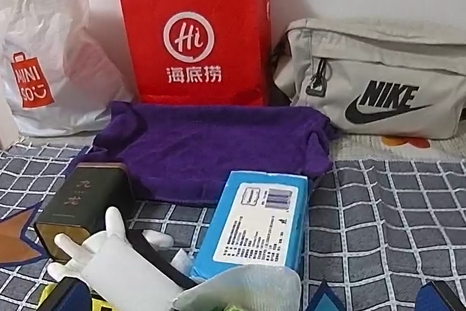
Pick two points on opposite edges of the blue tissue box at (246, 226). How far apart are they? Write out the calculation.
Physical size ≈ 9.1 cm
Edges: (210, 223), (303, 232)
Apparent size = sqrt((303 - 210)^2 + (232 - 223)^2) = 93 px
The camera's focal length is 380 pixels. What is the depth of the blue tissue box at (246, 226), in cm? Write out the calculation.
Depth = focal length * physical size / apparent size = 380 * 9.1 / 93 = 37.2 cm
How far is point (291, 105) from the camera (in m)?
0.646
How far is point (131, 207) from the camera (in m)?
0.465
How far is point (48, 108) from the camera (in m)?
0.585
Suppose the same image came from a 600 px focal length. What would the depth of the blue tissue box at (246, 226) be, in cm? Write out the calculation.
Depth = focal length * physical size / apparent size = 600 * 9.1 / 93 = 58.7 cm
